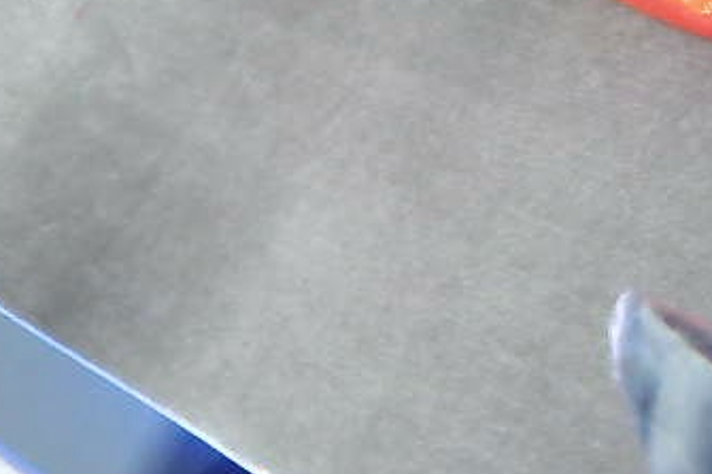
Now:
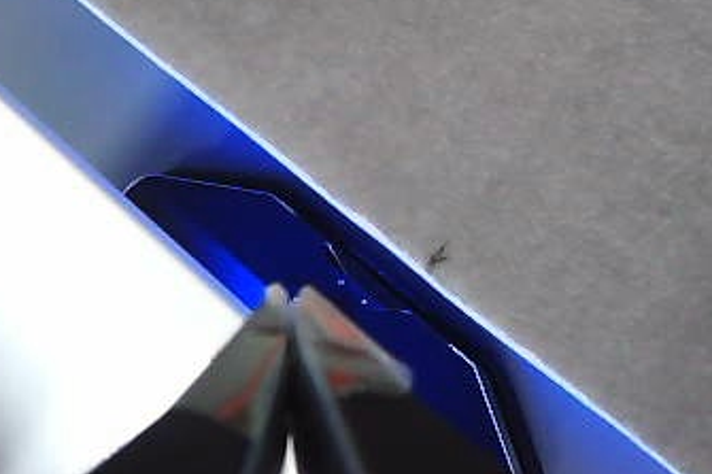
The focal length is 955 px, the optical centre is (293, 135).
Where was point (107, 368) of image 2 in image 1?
out of view
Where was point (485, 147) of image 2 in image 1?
[362, 388]
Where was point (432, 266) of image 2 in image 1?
out of view
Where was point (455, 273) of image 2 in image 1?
out of view
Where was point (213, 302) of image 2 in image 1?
out of view
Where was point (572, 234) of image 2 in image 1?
[447, 454]
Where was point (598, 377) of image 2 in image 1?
out of view
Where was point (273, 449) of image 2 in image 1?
on the gripper
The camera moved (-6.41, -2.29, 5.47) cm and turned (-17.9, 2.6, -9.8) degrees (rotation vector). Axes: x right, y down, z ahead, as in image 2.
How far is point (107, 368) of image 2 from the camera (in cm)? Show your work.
In image 1: out of view, so can't triangulate
Depth ~ 34.7 cm
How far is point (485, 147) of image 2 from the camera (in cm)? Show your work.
In image 1: (362, 388)
Lens distortion: small
Without the rotation = (362, 388) rotated by (17.9, -2.6, 9.8) degrees = (299, 89)
Disparity in x = 299 - 485 = -186 px
Pixels from centre = 299 - 293 = 6 px
Depth = (focal length * move right - pixels from centre * move ahead) / disparity = (955 * (-6.41) - 6 * 5.47) / (-186) = (-6121.55 - 32.82) / (-186) = -6154.37 / (-186) = 33.1 cm
